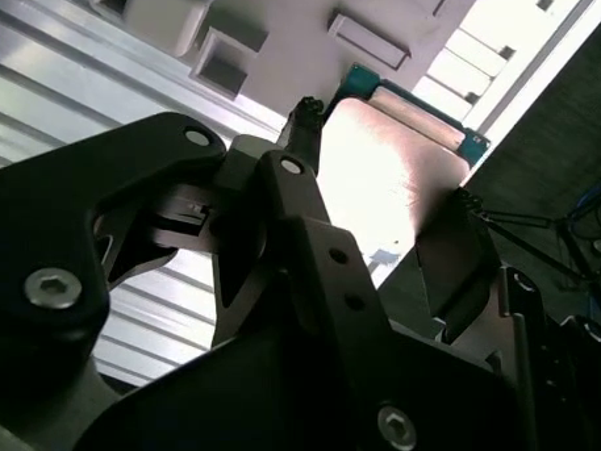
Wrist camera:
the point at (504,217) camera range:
135.3 cm.
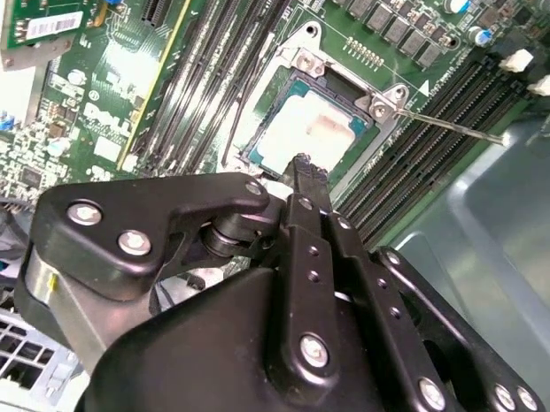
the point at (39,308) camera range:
7.5 cm.
